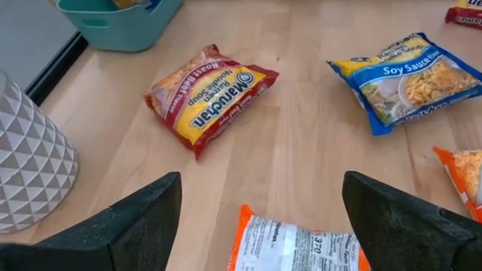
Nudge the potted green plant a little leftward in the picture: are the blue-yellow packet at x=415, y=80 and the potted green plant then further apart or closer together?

further apart

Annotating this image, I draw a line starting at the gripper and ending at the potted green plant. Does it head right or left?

left

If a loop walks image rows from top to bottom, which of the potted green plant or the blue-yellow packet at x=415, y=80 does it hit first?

the blue-yellow packet

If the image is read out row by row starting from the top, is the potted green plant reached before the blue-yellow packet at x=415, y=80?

no

